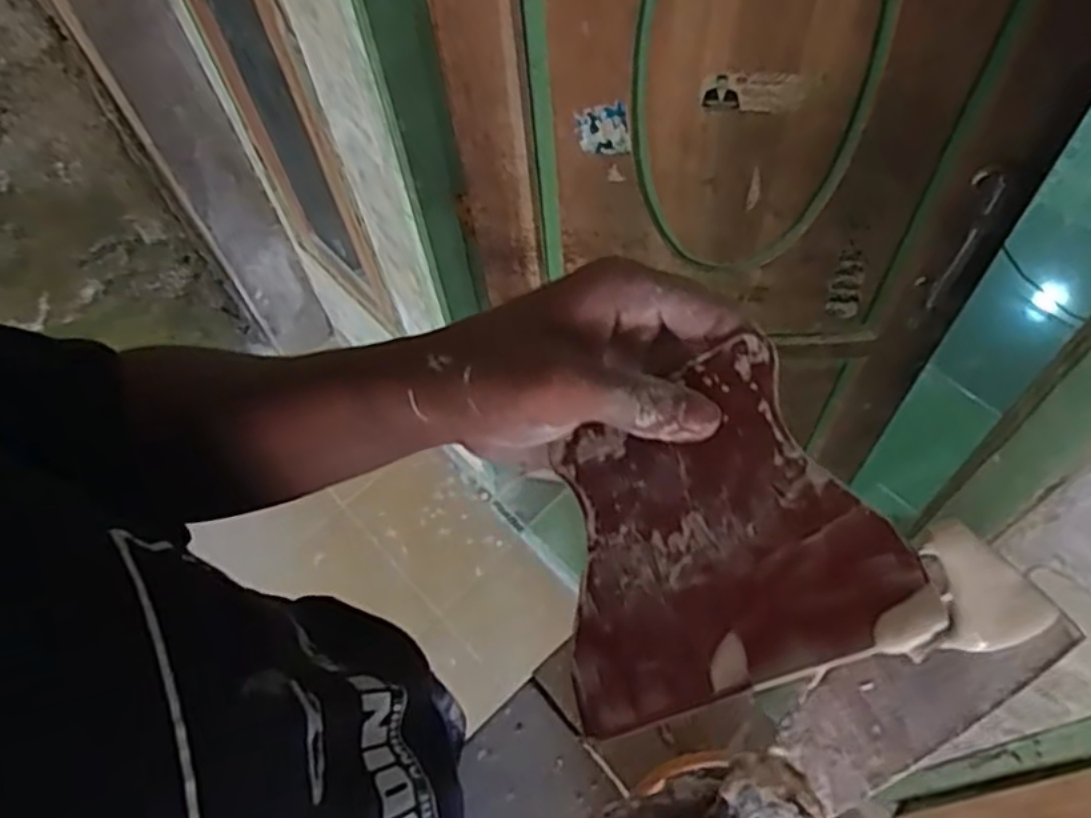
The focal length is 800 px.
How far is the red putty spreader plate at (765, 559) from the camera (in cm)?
26.2
